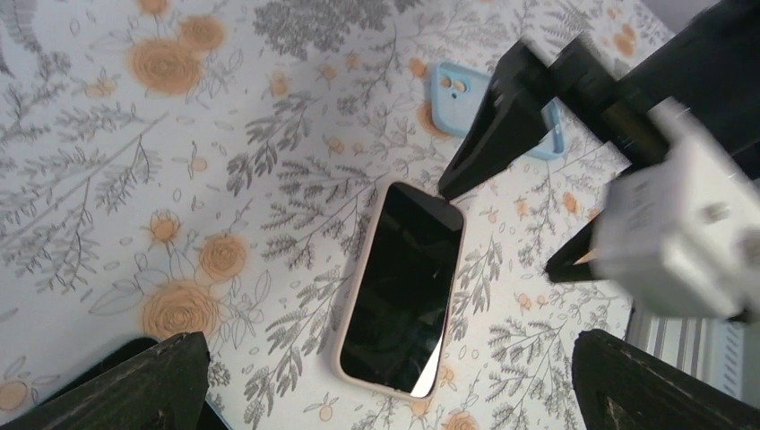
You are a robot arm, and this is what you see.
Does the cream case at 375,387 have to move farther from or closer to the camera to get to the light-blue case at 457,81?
Farther
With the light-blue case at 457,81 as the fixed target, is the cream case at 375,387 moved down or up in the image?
Up
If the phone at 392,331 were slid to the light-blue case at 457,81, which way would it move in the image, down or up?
Up
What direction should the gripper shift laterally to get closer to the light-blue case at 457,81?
Right
